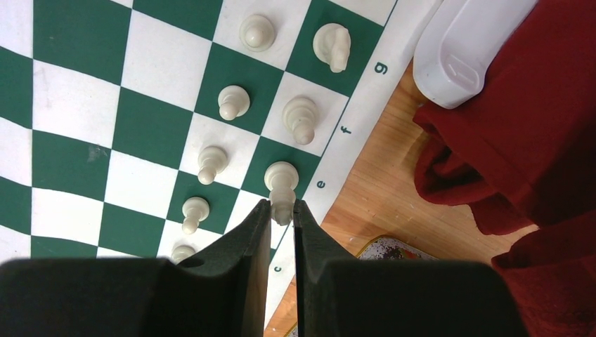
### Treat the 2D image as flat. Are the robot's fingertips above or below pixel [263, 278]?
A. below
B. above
B

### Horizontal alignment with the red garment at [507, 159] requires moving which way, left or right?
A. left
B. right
B

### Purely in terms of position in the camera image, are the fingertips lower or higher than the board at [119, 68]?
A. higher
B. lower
B

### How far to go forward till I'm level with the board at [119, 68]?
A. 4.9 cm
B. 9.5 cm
A

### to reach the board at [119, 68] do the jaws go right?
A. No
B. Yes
A

